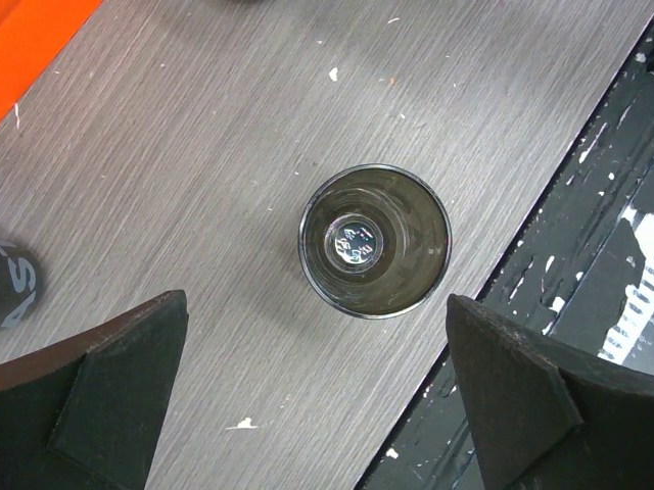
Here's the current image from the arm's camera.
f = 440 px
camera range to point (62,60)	33.0 centimeters
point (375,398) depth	34.6 centimeters
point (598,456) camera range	6.8 centimeters
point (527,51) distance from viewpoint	35.8 centimeters
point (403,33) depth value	35.0 centimeters
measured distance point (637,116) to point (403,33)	20.6 centimeters
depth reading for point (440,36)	35.3 centimeters
